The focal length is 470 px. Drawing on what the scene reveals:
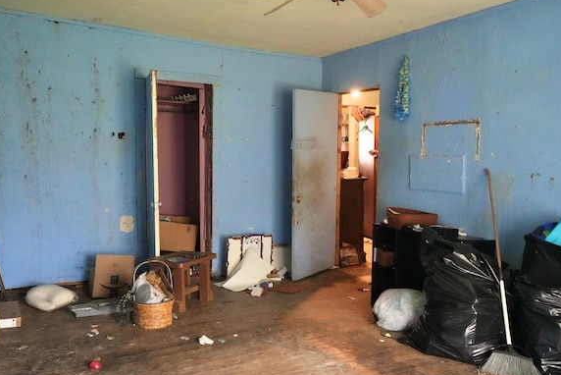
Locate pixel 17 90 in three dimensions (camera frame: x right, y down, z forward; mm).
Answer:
(-2389, -876, 4226)

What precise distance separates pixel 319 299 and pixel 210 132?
2.15m

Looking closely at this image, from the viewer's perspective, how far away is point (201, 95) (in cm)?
520

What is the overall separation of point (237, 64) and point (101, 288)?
278 cm

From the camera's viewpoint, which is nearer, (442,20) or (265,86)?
(442,20)

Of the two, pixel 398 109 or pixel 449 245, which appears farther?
pixel 398 109

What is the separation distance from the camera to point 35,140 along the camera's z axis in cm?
433

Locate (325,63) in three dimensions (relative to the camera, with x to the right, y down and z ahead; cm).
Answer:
(54, -152, 578)

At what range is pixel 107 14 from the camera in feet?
13.7

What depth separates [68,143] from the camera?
4.47 m

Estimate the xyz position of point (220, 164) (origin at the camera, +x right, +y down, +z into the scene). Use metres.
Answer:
(-0.67, -0.26, 5.24)

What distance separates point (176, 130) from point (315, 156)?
2.08 m

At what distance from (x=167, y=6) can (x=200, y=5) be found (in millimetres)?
288

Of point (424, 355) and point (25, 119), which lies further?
point (25, 119)

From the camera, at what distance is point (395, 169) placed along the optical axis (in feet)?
15.6

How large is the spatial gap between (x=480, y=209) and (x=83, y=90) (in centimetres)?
378

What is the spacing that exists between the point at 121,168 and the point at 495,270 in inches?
139

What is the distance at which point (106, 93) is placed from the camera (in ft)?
15.1

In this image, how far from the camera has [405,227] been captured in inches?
160

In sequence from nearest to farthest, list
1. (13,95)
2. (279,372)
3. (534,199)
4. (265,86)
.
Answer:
(279,372) < (534,199) < (13,95) < (265,86)

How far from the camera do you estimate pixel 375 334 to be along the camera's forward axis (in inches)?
143

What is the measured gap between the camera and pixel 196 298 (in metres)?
4.47

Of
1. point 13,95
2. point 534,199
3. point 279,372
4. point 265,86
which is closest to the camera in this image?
point 279,372
